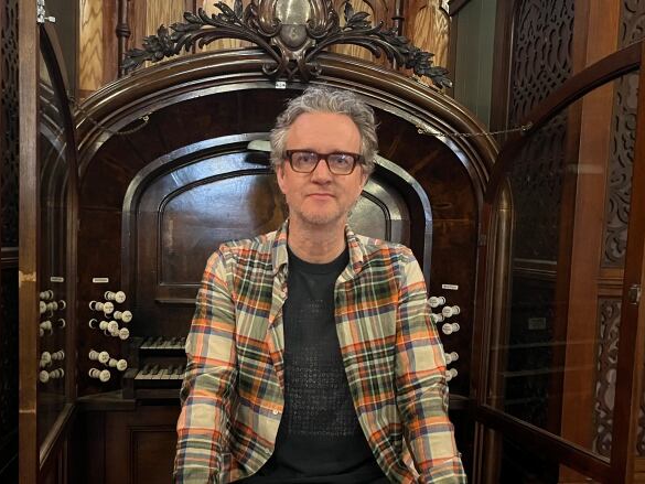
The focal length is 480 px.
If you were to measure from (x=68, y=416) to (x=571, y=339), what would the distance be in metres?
1.82

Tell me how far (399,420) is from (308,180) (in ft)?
2.08

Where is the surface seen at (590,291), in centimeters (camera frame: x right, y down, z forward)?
(89, 17, 164)

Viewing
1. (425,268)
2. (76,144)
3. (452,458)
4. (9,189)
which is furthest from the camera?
(425,268)

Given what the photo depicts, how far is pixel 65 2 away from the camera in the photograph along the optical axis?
6.89ft

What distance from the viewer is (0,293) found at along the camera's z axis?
1.37m

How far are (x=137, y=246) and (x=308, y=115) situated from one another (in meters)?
1.39

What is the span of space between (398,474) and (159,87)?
1.56m

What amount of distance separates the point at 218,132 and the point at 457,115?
1.02 m

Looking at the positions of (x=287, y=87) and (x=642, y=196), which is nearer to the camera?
(x=642, y=196)

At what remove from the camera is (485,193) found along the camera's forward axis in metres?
2.08

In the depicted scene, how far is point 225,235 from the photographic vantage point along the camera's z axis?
2.31m

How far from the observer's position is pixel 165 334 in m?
2.26

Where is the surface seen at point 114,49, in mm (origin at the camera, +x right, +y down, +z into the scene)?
(-1043, -965, 2349)

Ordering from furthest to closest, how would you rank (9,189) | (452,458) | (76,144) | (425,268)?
(425,268), (76,144), (9,189), (452,458)

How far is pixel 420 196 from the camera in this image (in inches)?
89.2

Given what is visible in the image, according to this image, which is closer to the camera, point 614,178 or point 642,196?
point 642,196

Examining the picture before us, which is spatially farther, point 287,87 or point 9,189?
point 287,87

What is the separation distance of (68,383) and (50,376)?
0.39 m

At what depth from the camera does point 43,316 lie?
1357 mm

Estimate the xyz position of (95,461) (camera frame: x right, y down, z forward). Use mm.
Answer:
(-987, 952, 2035)

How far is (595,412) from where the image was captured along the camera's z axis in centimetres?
157

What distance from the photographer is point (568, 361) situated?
65.5 inches
